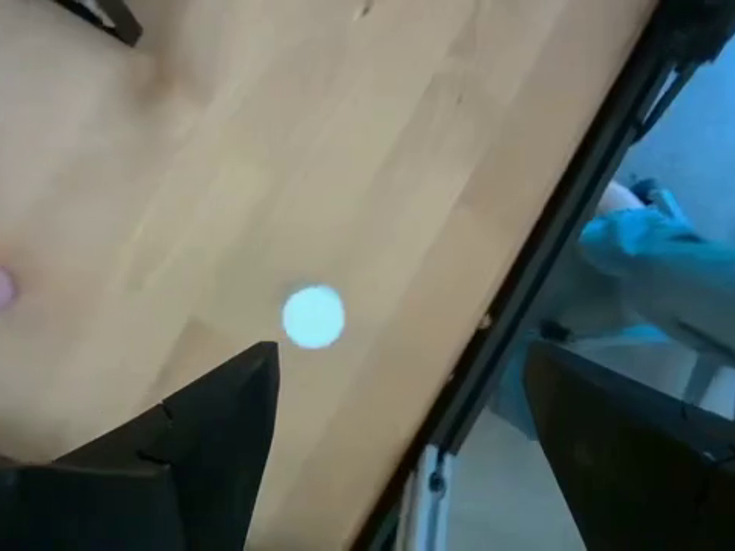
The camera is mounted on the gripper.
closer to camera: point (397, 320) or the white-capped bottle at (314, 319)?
The white-capped bottle at (314, 319), I think.

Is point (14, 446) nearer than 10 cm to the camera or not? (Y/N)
N

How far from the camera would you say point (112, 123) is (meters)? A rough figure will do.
The depth is 0.25 m.

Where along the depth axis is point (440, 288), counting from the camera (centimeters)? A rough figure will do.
The depth is 29 cm.

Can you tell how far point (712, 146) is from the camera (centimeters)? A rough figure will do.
It's 127 cm away.

